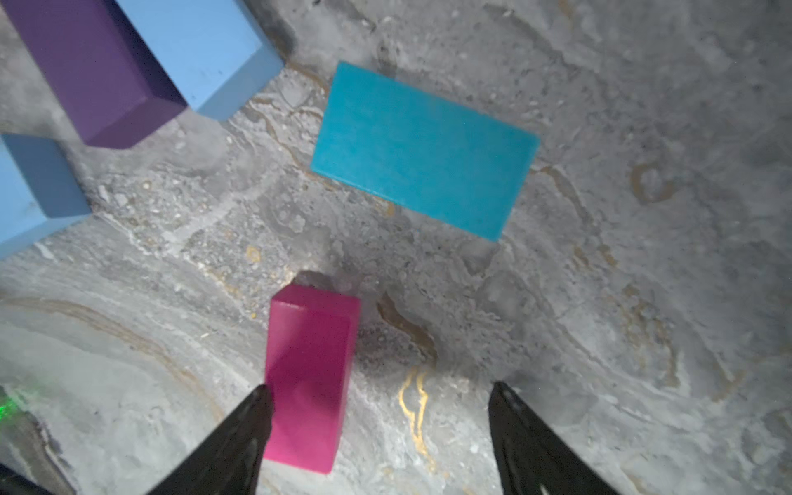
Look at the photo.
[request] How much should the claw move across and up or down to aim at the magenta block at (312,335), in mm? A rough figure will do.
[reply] Left: 23mm / up: 23mm.
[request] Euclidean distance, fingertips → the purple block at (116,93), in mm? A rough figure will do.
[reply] About 124mm.
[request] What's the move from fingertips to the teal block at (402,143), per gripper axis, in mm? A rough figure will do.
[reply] Right: 5mm / up: 76mm / forward: 21mm.
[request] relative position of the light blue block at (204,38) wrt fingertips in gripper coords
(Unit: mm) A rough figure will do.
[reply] Left: 52mm / up: 101mm / forward: 32mm.
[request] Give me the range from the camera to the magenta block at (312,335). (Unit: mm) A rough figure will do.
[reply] About 88mm.
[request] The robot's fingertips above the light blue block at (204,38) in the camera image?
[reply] No.
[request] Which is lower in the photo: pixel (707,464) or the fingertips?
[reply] Pixel (707,464).
